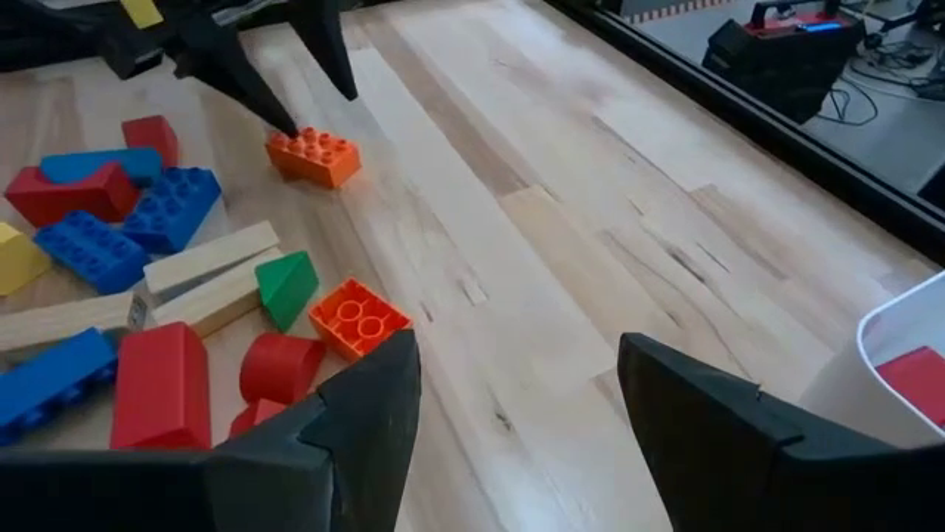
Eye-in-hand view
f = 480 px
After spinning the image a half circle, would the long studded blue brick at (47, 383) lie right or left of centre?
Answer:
Right.
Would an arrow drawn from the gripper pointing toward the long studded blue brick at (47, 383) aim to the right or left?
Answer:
Left.
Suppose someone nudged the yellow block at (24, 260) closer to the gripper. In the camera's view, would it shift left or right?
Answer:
Right.
